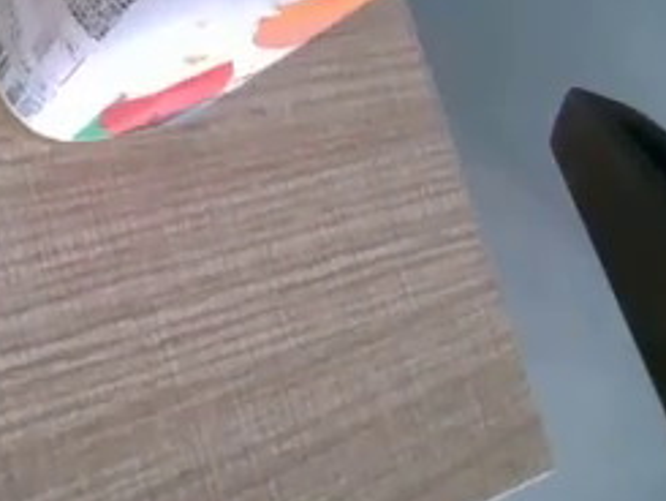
Say the depth of the point at <12, 379>. [cm] Tell me briefly.

22.1 cm from the camera.

Please tell me the depth of the point at <210, 142> as seen from the camera. [cm] Tell me briefly.

I'd estimate 26.2 cm.

If you stretched a string from the point at <39, 77> straight to the point at <327, 183>, how long would it be, in cm? Tell me briefly.

I get 11.4 cm.

